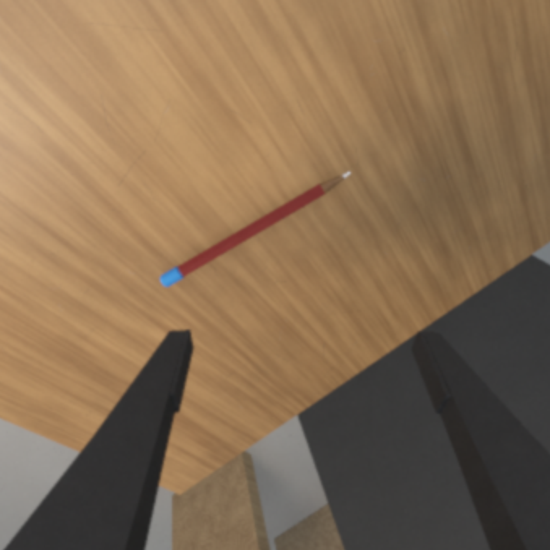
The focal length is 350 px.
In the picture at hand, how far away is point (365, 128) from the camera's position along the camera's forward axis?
0.168 meters

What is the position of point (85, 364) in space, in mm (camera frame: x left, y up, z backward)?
(108, -49, -204)

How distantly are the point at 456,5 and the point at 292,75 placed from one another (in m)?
0.083

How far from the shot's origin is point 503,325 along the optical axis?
584mm

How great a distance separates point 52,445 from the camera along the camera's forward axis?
4.215 ft

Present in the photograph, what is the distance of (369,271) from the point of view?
22.1 centimetres

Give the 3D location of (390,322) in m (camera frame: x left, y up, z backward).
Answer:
(-0.083, -0.032, -0.252)

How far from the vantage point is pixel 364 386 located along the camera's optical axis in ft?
2.158

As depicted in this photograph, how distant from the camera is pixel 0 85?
12.3 cm

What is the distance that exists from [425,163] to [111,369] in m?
0.217

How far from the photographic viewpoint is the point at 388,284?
231mm

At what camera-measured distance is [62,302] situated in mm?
179
